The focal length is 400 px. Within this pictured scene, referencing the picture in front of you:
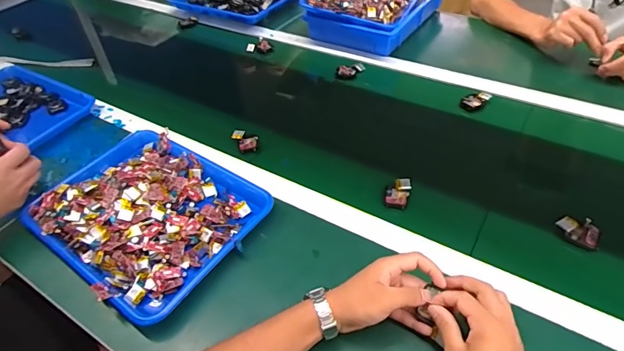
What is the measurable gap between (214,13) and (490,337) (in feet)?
3.33

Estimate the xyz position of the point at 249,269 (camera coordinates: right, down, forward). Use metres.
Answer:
(-0.086, 0.129, 0.555)

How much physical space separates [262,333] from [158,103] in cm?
165.0

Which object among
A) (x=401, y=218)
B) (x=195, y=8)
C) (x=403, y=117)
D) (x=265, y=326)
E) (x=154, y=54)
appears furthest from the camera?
(x=154, y=54)

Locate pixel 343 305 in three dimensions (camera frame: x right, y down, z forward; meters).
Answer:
(0.034, 0.141, 0.439)

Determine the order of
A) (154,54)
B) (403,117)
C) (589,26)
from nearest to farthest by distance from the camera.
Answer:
1. (589,26)
2. (403,117)
3. (154,54)

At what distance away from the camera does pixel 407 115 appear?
1.35m

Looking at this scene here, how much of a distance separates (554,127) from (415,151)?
490 millimetres

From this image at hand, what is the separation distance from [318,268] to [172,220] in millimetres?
224

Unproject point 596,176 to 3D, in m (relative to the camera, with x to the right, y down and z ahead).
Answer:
(0.747, 0.004, 1.062)

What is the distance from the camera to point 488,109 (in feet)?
2.49

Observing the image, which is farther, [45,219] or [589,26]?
[589,26]

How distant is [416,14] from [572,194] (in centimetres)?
64.2

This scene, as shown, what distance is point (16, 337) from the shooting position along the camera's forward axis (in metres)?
0.66

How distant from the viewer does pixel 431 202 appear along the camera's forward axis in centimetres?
60.7

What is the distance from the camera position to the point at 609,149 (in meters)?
0.86

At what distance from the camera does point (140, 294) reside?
1.719 ft

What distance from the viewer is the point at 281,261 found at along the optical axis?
22.21 inches

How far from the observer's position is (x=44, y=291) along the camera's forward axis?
0.62m

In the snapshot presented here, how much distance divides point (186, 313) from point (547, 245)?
0.49m

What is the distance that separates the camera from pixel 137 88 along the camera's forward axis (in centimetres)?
168.9

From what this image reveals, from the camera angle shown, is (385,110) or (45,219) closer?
(45,219)

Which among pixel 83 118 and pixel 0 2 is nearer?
pixel 83 118
